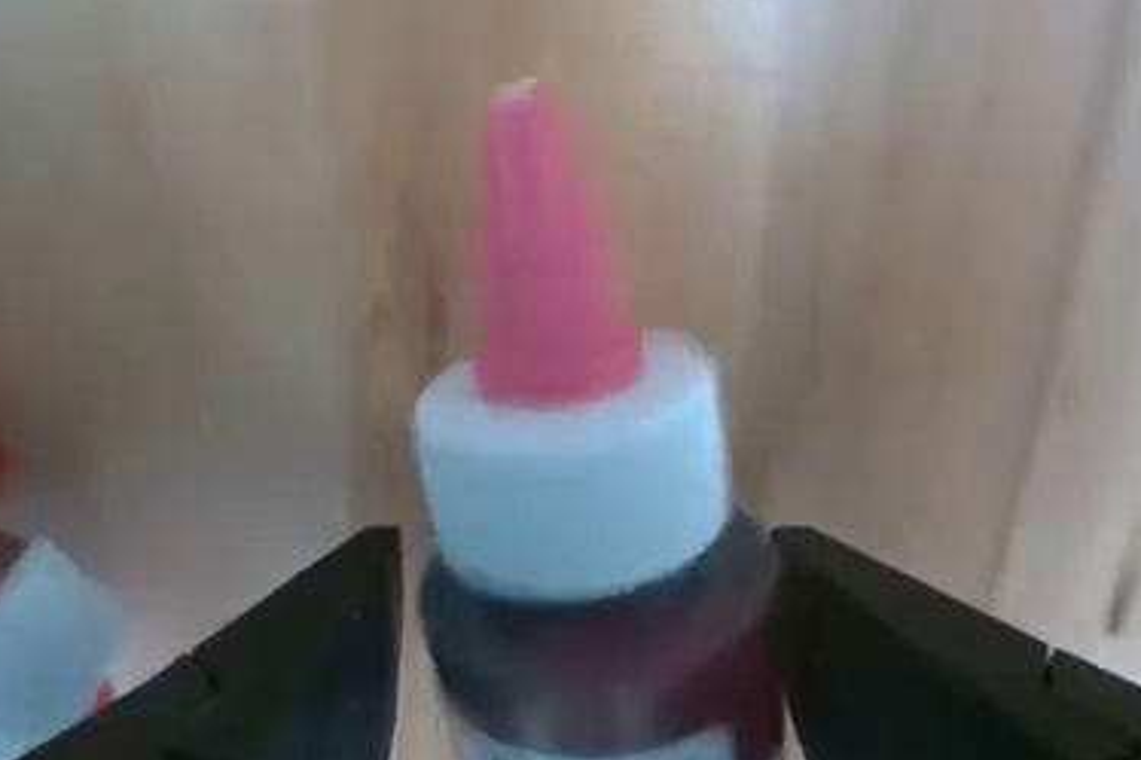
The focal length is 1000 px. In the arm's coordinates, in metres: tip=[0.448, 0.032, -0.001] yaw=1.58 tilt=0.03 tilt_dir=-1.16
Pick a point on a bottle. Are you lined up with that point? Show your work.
Bottle: at (599, 575)
Where the gripper would land: (587, 564)
Offset right in the picture ≈ -0.001 m
Offset up in the picture ≈ 0.012 m
Picture right, in the arm's axes = (cos(yaw), sin(yaw)) = (cos(1.58), sin(1.58)) = (-0.009, 1.000)
Picture up, in the arm's axes = (-sin(yaw), cos(yaw)) = (-1.000, -0.009)
Move = offset right × picture right + offset up × picture up = -0.001 × (-0.009, 1.000) + 0.012 × (-1.000, -0.009) = (-0.012, -0.001) m
New position = tip + move = (0.448, 0.032) + (-0.012, -0.001) = (0.436, 0.031) m
Distance to move = √((-0.012)² + (-0.001)²) = 0.012 m
Lined up (within 0.02 m)? 0.012 < 0.02, so yes
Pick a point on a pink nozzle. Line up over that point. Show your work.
Pink nozzle: at (559, 358)
Where the gripper would land: (587, 564)
Offset right in the picture ≈ -0.005 m
Offset up in the picture ≈ 0.029 m
Picture right, in the arm's axes = (cos(yaw), sin(yaw)) = (cos(1.58), sin(1.58)) = (-0.009, 1.000)
Picture up, in the arm's axes = (-sin(yaw), cos(yaw)) = (-1.000, -0.009)
Move = offset right × picture right + offset up × picture up = -0.005 × (-0.009, 1.000) + 0.029 × (-1.000, -0.009) = (-0.029, -0.005) m
New position = tip + move = (0.448, 0.032) + (-0.029, -0.005) = (0.419, 0.027) m
Distance to move = √((-0.029)² + (-0.005)²) = 0.029 m
Lined up already (within 0.02 m)? 0.029 ≥ 0.02, so no
